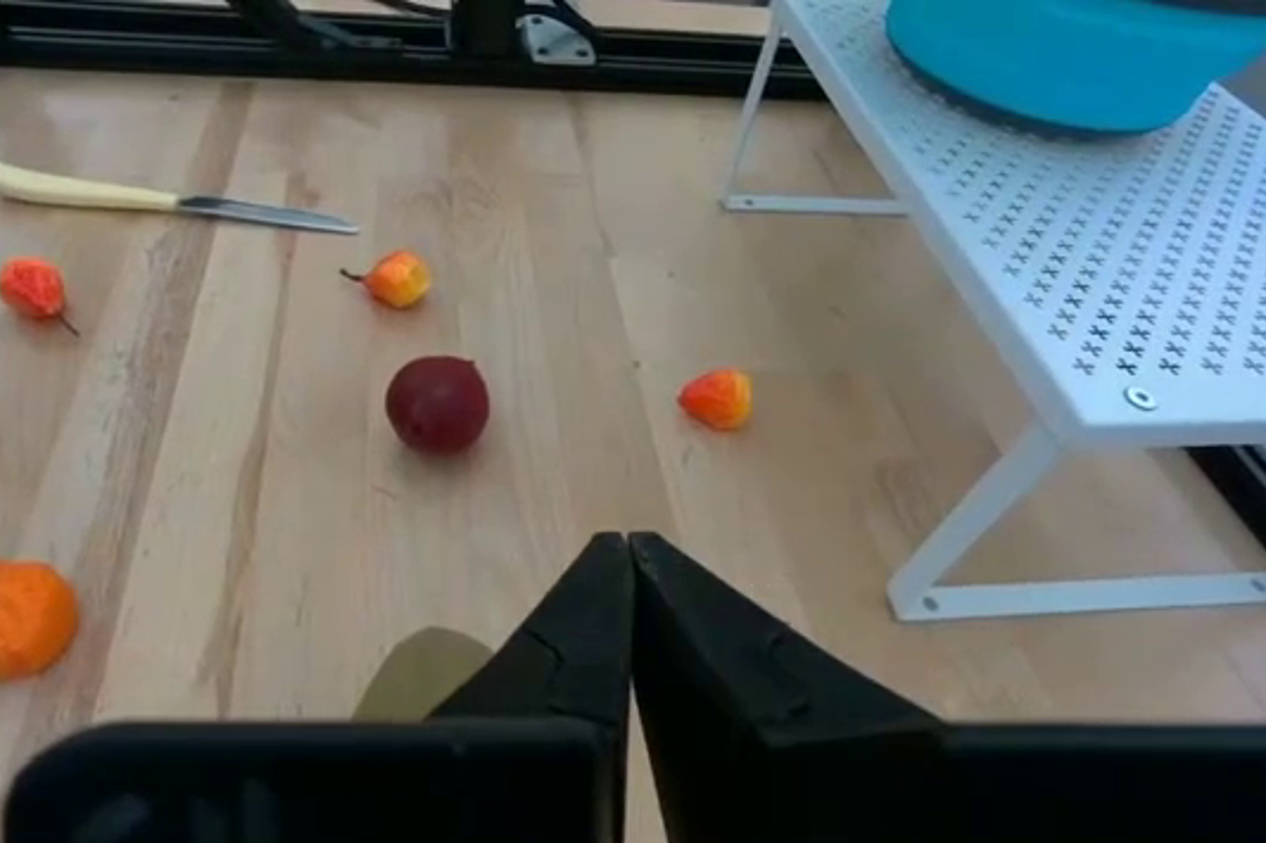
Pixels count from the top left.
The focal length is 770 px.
Input: Would a 30 millimeters slot accommodate the dark red round fruit widthwise? Format: JSON
Output: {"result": false}
Input: What's the depth of the dark red round fruit in this frame (millimetres)? Format: JSON
Output: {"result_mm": 341}
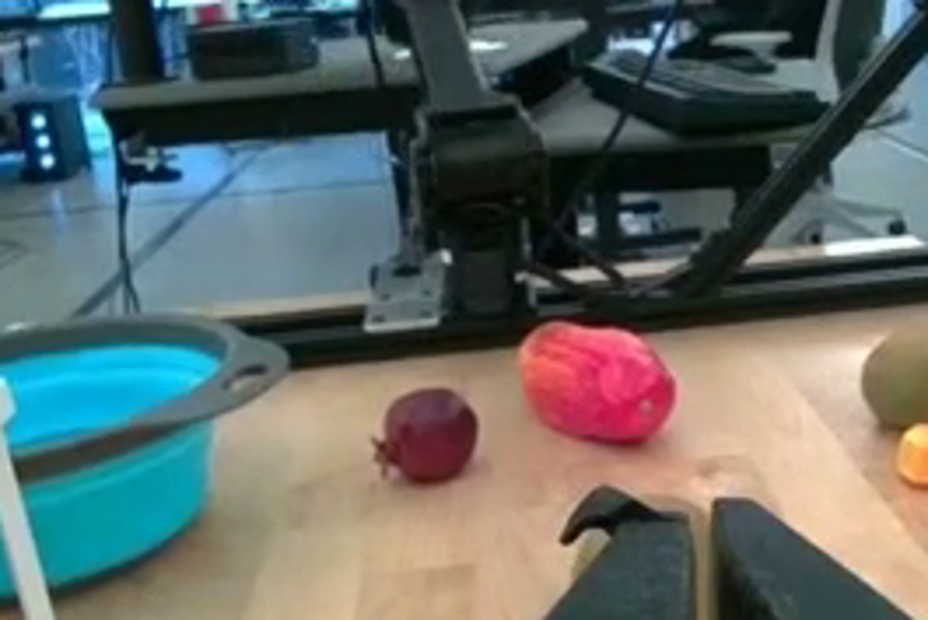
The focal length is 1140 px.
Input: Would a 100 millimeters slot accommodate the red fruit seen at (425, 446) widthwise? Format: JSON
Output: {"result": true}
Input: What's the depth of the red fruit seen at (425, 446) in this frame (millimetres)? Format: JSON
Output: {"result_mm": 560}
